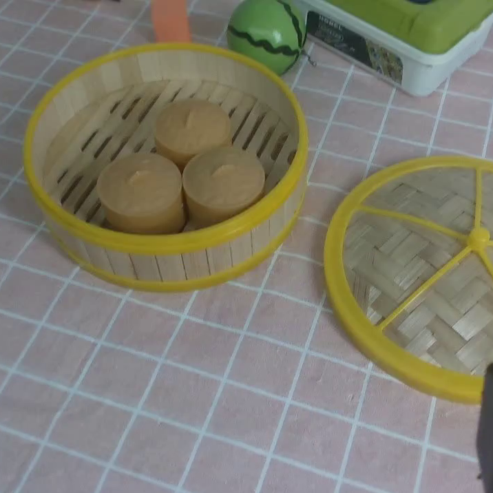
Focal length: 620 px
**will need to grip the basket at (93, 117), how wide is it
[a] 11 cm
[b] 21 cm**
b

